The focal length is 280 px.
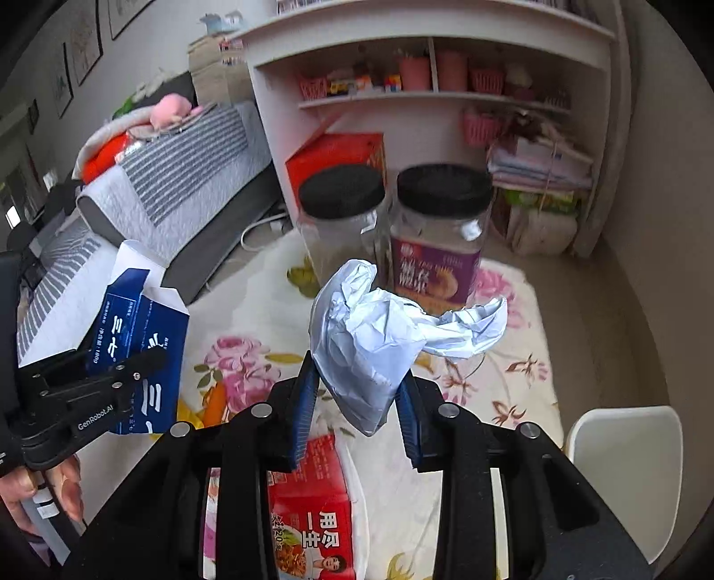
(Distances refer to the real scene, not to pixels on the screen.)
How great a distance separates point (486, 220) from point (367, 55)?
3.092ft

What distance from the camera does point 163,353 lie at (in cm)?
16.1

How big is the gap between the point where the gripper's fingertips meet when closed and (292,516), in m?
0.153

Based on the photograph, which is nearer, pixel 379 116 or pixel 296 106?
pixel 296 106

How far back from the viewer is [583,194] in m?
0.551

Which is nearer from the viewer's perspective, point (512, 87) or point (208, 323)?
point (208, 323)

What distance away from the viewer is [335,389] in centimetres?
10.3

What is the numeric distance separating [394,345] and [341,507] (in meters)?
0.172

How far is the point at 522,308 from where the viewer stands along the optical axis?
31.6 centimetres

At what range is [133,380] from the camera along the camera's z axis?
0.415 ft

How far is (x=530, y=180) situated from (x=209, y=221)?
3.159 ft

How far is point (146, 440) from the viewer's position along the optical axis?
0.788ft

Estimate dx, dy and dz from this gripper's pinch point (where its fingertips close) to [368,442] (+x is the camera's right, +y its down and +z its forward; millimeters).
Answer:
(10, 110, 108)

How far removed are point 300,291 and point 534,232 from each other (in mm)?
672

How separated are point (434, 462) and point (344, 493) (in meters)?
0.166

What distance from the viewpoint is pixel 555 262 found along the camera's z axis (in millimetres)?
700

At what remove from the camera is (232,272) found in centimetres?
88.3

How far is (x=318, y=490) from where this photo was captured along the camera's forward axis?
17.6cm

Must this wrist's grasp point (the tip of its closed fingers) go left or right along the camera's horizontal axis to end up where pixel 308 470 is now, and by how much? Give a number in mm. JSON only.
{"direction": "left", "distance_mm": 41}

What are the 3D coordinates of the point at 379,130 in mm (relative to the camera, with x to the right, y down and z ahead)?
(87, -647, 977)

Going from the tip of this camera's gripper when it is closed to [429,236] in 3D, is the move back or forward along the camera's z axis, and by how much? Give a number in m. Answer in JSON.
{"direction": "forward", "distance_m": 0.113}

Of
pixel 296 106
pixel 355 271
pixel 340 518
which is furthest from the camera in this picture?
pixel 296 106

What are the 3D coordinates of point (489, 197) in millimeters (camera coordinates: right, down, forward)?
(122, -86, 224)

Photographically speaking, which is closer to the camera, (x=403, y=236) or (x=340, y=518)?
(x=340, y=518)

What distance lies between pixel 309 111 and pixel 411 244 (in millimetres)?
913

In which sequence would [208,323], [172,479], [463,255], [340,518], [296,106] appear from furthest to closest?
[296,106] > [208,323] > [463,255] > [340,518] > [172,479]

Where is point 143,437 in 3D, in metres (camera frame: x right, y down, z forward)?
(-0.287, 0.196, 0.243)
